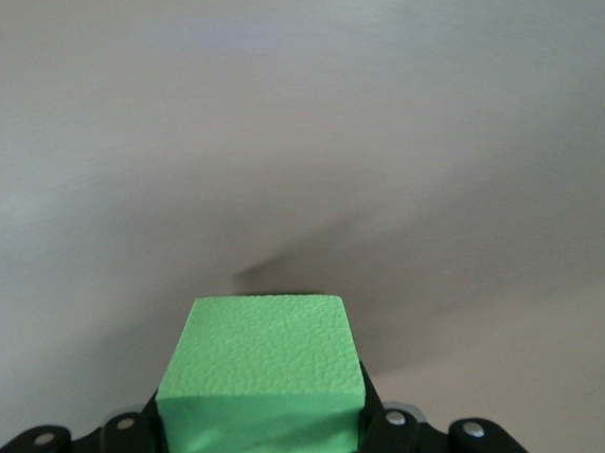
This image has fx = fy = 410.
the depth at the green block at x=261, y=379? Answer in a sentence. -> It's 12.1 centimeters away.
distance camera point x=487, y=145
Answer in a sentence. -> The depth is 17.2 centimeters.
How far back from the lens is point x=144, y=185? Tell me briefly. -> Somewhere near 17.4 centimeters.
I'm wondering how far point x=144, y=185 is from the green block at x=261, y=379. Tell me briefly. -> About 9.9 centimeters, straight-line.
